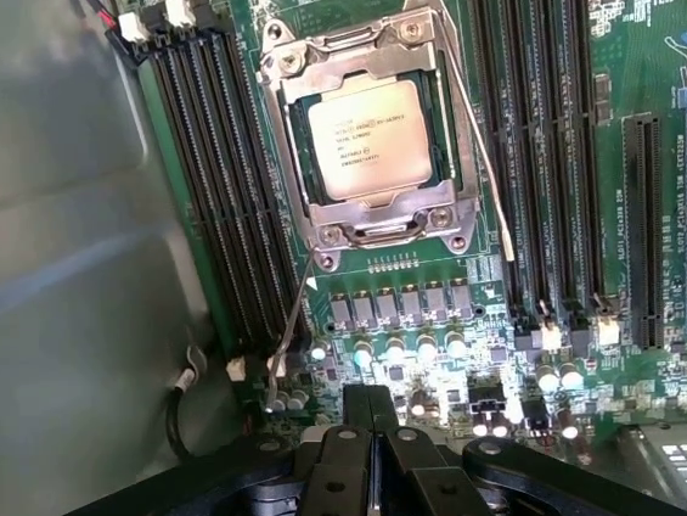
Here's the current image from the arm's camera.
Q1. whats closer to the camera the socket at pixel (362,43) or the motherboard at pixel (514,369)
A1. That would be the socket.

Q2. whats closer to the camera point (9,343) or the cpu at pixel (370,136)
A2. That would be point (9,343).

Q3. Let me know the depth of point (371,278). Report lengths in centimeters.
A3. 21.3 centimeters.

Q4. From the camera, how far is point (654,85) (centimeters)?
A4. Depth: 17.2 centimeters.

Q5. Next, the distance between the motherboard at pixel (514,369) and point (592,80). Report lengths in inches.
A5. roughly 4.8 inches

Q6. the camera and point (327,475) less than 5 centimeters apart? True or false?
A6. False

